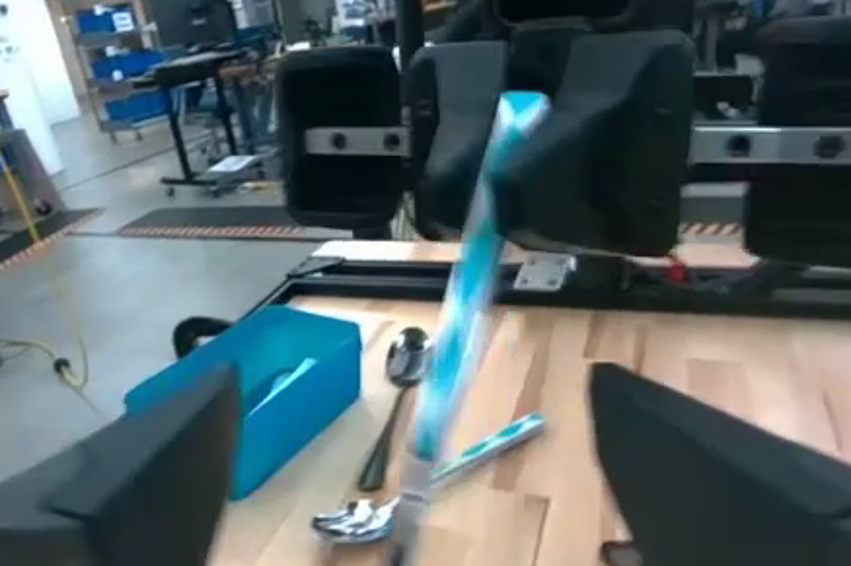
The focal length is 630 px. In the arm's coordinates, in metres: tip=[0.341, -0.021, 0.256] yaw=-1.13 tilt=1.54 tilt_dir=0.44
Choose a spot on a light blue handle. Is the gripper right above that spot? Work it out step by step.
Light blue handle: pixel (476, 292)
Where the gripper would land: below the picture
Error right in the picture: about 0.013 m
Error up in the picture: about 0.019 m
Picture right, in the arm's axes = (cos(yaw), sin(yaw)) = (cos(-1.13), sin(-1.13)) = (0.427, -0.904)
Picture up, in the arm's axes = (-sin(yaw), cos(yaw)) = (0.904, 0.427)
Move = error right * picture right + error up * picture up = 0.013 * (0.427, -0.904) + 0.019 * (0.904, 0.427) = (0.023, -0.004) m
Goal = tip + move = (0.341, -0.021) + (0.023, -0.004) = (0.364, -0.025) m
Length of the move = sqrt(0.023^2 + (-0.004)^2) = 0.023 m
Lined up (within 0.02 m)? 0.023 >= 0.02, so no
